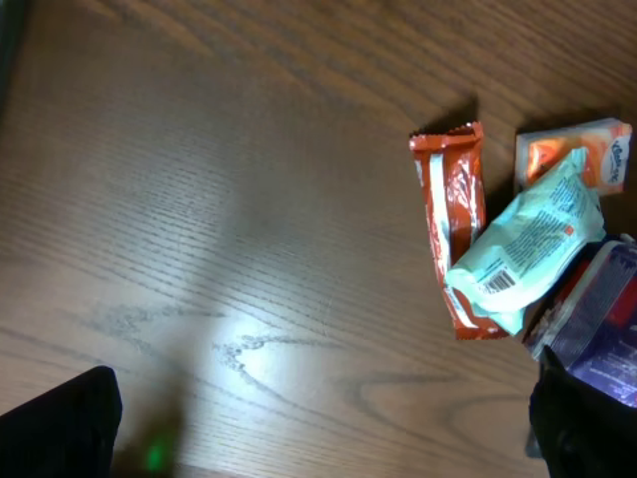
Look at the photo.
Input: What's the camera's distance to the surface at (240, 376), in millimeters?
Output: 372
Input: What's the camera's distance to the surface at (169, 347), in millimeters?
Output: 357
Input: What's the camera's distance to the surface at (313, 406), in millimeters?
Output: 390
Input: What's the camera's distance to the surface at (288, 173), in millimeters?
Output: 314
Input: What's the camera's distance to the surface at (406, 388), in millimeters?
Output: 390
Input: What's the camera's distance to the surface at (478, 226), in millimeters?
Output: 315
